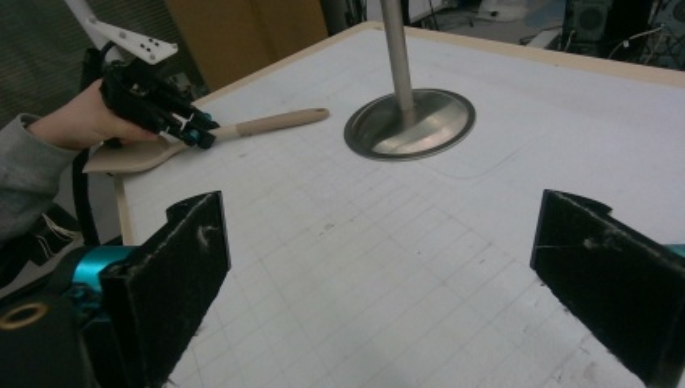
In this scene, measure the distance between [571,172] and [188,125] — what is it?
0.425 m

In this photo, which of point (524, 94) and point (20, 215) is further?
point (20, 215)

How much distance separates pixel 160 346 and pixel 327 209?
26.0 cm

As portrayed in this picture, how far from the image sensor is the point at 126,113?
1.362ft

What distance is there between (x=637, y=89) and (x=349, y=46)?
0.442 metres

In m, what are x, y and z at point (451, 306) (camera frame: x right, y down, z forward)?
(0.070, 0.072, 0.224)

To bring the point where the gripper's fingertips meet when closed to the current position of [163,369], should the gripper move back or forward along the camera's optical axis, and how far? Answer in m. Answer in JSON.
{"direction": "back", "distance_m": 0.046}

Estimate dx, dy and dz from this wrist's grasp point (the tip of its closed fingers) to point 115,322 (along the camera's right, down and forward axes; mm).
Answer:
(-46, 15, -55)

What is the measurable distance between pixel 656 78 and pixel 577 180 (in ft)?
0.593

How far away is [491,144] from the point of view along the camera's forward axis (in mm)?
334

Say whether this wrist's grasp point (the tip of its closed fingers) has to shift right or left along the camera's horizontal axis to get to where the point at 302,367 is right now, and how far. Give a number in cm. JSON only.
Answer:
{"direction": "left", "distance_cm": 3.3}

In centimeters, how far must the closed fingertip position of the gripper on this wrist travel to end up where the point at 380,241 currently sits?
17.0

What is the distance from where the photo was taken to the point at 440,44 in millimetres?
545

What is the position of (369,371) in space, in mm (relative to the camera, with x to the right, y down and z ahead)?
(16, 105, 207)

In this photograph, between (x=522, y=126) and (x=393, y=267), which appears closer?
(x=393, y=267)

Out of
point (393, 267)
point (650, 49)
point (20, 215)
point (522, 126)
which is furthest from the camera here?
point (650, 49)

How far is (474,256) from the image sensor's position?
0.812 feet

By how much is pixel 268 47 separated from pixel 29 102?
1.686m

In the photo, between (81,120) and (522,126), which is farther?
(81,120)

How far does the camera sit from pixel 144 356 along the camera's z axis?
2.39 inches

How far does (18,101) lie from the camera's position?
2306 millimetres

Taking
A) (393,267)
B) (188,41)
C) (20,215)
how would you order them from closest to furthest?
(393,267), (20,215), (188,41)

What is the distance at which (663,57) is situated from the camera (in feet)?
4.407

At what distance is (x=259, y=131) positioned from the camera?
18.36 inches

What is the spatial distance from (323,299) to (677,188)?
0.264 metres

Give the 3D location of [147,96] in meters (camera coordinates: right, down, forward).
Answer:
(-0.241, -0.121, 0.434)

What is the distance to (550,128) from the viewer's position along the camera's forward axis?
0.331 m
